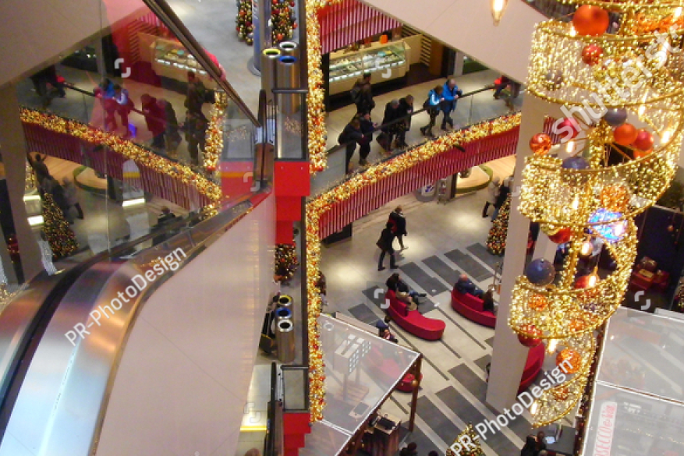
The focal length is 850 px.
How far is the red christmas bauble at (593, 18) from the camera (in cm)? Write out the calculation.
Endpoints: (572, 20), (609, 20)
Actual size ≈ 26.1 cm
Size in the image = 609 − 572 = 37 px
Depth = focal length × actual size / size in the image = 850 × 26.1 / 37 = 599.6 cm
